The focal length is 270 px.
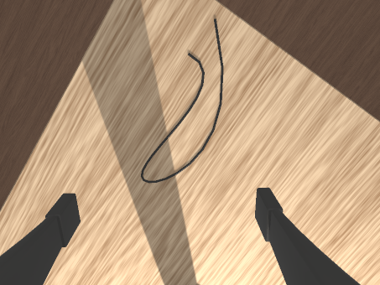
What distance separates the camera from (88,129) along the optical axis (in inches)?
16.13

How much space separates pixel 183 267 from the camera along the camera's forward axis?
487mm

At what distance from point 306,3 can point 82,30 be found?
802 millimetres

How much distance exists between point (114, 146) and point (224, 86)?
192mm

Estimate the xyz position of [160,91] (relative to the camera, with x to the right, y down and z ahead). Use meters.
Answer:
(-0.044, -0.075, 0.401)

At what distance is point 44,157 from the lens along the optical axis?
0.418 m

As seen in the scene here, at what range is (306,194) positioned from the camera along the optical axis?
0.462 meters

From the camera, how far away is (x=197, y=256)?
1.585ft

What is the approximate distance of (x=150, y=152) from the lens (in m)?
0.425

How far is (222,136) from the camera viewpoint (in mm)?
426

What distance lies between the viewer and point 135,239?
1.530 feet

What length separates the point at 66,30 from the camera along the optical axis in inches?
37.34

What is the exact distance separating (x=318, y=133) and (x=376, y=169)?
12.4cm

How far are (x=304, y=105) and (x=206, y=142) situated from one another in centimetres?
16.0

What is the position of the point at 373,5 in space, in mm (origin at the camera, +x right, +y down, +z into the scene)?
(662, -495, 990)

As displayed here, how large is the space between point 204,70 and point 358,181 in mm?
316

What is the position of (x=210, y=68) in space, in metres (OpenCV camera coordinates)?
(0.030, -0.109, 0.396)
